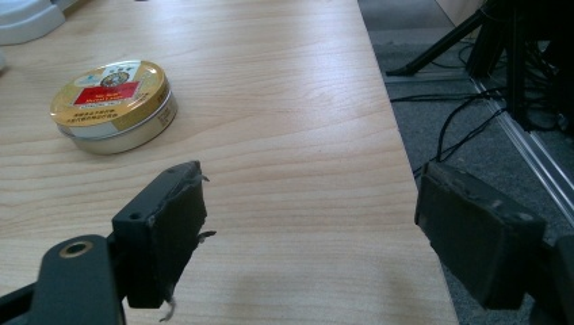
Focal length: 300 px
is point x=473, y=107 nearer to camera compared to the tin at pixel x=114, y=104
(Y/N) N
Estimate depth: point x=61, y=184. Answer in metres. around 0.162 m
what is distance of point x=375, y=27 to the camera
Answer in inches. around 58.1 in
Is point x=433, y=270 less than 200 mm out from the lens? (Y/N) Y
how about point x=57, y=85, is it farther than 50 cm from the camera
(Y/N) N
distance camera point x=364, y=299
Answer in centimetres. around 10.8 cm
